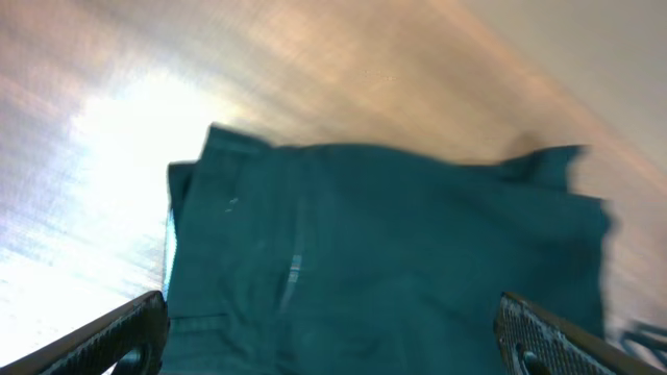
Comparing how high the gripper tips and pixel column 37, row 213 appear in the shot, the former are lower.
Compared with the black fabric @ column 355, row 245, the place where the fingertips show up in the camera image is lower.
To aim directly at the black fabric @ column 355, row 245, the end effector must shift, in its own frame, down.
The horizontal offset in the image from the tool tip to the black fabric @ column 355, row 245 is 0.9 inches right.
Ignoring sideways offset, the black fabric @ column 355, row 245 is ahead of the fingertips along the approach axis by 8.7 inches.
